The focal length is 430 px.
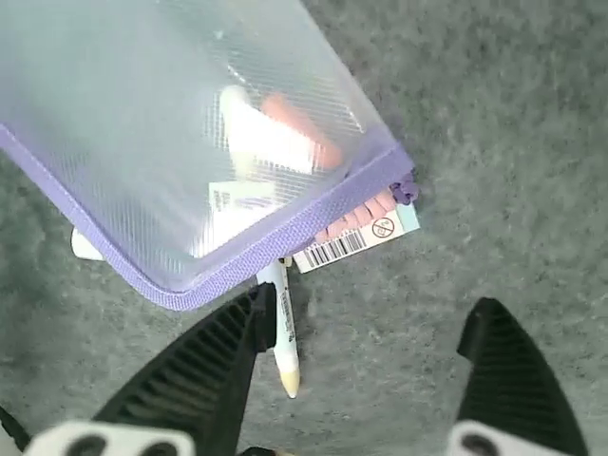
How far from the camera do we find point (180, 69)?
7.33 inches

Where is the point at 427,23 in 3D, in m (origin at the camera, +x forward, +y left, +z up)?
(0.178, -0.047, 0.085)

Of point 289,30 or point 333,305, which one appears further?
point 333,305

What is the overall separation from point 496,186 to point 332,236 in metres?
0.081

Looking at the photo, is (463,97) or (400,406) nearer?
(463,97)

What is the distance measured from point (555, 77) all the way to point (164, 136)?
17.3 centimetres

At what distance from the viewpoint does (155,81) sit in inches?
7.40

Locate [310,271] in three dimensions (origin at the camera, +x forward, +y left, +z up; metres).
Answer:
(0.220, 0.002, -0.022)

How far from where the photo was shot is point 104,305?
0.229m

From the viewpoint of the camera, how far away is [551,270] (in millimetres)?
217

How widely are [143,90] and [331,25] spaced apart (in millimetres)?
86

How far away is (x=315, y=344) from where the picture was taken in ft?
0.773

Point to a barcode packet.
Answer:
[356,238]

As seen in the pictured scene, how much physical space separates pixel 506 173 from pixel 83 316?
0.749 ft

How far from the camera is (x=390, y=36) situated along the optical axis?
180 millimetres

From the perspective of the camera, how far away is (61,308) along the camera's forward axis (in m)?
0.230

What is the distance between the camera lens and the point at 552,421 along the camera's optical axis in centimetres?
7.8

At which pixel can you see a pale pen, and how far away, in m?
[283, 352], 0.231 m

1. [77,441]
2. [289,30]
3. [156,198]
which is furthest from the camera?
[156,198]
